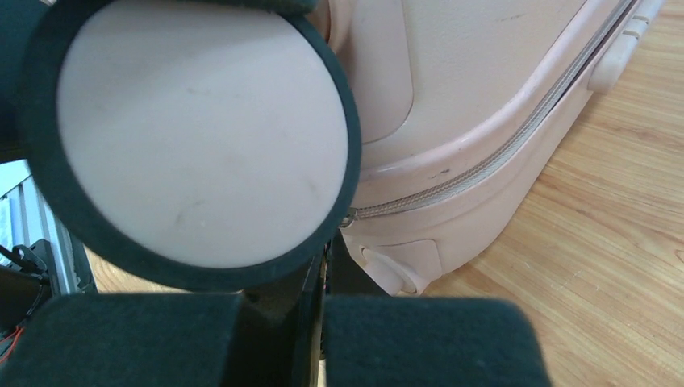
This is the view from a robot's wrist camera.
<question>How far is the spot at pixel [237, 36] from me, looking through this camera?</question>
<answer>6.0 cm.</answer>
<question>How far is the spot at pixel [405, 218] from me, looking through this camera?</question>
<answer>15.0 cm.</answer>
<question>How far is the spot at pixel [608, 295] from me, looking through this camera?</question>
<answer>21.9 cm.</answer>
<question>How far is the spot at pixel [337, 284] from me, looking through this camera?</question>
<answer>8.6 cm.</answer>
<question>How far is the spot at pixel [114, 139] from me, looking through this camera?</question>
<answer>5.2 cm.</answer>
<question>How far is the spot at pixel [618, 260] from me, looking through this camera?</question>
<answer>22.8 cm.</answer>
